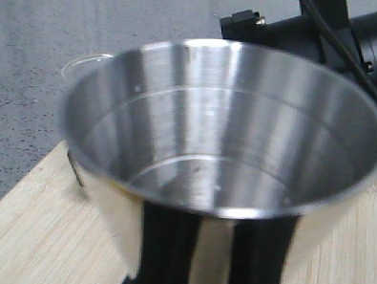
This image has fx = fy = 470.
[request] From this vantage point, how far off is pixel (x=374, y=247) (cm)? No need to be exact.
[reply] Approximately 23 centimeters.
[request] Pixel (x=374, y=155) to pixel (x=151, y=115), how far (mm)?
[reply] Straight line: 40 millimeters.
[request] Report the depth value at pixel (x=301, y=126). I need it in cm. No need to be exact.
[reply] It's 9 centimeters away.
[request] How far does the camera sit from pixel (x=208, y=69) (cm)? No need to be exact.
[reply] Pixel (x=208, y=69) sits about 9 centimeters away.
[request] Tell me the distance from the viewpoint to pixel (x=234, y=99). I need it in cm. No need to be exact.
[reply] I'd estimate 9 centimeters.
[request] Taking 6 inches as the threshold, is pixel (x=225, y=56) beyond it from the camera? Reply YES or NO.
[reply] NO
